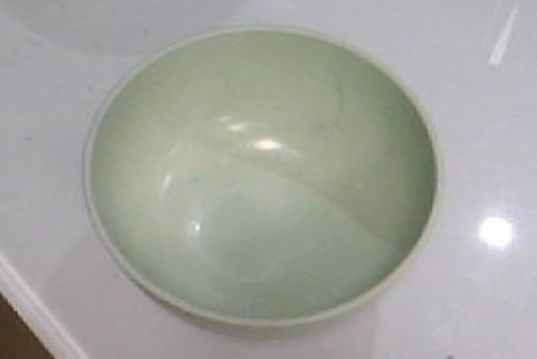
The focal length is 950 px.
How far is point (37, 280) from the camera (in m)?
0.391
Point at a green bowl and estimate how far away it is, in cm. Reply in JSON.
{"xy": [266, 171], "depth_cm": 40.2}
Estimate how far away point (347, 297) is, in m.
0.361
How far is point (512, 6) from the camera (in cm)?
48.0
